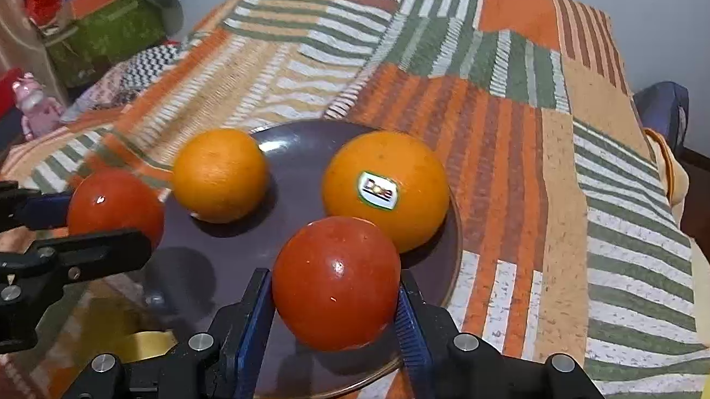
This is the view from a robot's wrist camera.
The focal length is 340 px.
(1) closer one? the dark purple plate / the red tomato at pixel <338, 270>
Solution: Looking at the dark purple plate and the red tomato at pixel <338, 270>, what sits nearer the lens is the red tomato.
(2) In this image, is the red tomato at pixel <338, 270> narrower than 21 millimeters? Reply YES or NO.
Solution: NO
